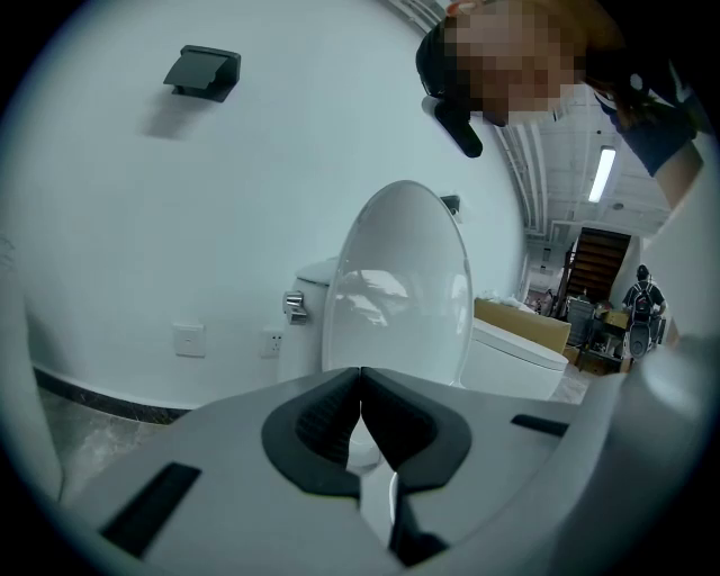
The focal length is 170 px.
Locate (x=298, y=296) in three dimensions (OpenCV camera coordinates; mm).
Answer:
(-87, 16, 236)

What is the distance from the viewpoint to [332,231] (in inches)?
21.10

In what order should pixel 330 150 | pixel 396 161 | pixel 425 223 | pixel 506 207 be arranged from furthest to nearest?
1. pixel 506 207
2. pixel 396 161
3. pixel 330 150
4. pixel 425 223

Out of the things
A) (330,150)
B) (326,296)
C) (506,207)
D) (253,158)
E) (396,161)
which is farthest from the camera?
(506,207)

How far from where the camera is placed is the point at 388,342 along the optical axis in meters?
0.261

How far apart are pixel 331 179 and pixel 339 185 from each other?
3.2 cm

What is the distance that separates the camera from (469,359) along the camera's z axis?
0.829m

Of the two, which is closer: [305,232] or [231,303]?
[231,303]

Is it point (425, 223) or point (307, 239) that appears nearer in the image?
point (425, 223)

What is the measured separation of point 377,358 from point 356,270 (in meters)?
0.137

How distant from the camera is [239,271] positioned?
0.405 meters

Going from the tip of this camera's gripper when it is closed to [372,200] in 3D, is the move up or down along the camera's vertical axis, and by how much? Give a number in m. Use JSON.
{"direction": "up", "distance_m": 0.178}

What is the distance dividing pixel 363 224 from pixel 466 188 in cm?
121.7

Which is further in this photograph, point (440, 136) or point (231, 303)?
point (440, 136)

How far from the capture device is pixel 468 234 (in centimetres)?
107.5

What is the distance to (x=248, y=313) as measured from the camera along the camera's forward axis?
42.9 cm

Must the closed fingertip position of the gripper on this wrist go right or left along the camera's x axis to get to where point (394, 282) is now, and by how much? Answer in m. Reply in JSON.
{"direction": "right", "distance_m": 0.048}

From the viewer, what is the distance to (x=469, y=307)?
37.2cm

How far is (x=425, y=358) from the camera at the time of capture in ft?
1.031

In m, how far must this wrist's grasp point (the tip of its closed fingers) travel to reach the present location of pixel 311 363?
0.124

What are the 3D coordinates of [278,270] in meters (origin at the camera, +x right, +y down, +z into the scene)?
(-0.233, -0.042, 0.464)

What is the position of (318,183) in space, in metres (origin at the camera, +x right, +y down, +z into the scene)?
(-0.127, -0.321, 0.485)

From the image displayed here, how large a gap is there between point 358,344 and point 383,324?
0.169 feet

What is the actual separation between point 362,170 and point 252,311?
60.1 cm

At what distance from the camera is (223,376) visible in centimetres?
39.4

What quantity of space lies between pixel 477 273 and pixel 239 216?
5.161 feet

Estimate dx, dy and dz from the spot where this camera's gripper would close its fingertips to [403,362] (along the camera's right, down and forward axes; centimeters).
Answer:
(7.0, 8.4, 17.1)
